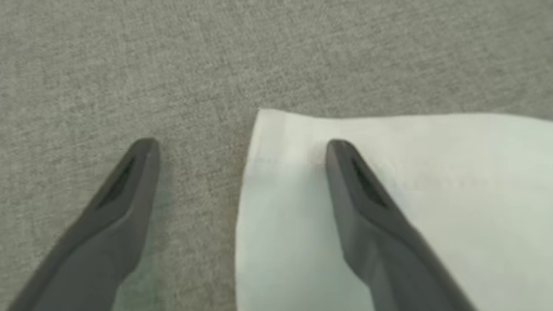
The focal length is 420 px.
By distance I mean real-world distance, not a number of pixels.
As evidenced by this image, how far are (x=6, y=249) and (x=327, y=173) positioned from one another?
3.20 inches

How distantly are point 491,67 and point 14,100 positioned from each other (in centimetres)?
13.3

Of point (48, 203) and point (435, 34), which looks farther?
point (435, 34)

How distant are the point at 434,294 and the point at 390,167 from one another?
0.04 metres

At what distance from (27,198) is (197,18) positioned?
0.228 ft

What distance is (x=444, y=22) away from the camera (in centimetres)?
12.3

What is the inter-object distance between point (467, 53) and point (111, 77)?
101 millimetres

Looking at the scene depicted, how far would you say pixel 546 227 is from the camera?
102mm

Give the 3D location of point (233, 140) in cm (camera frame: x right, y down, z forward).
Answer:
(-1.1, -0.4, 11.0)

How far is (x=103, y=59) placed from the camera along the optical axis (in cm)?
11.5

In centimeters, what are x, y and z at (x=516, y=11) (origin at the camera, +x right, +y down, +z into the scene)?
(7.0, -4.2, 12.4)

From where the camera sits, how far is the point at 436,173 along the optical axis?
0.351 ft

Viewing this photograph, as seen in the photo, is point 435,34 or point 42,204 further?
point 435,34

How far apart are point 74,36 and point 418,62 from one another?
0.331ft

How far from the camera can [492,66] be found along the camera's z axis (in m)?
0.12

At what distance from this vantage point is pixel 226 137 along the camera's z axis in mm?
110

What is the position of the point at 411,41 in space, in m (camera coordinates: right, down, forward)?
(0.039, -0.033, 0.121)

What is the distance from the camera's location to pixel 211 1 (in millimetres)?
124

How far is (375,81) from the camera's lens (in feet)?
0.38

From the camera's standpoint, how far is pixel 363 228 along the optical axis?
0.08 meters
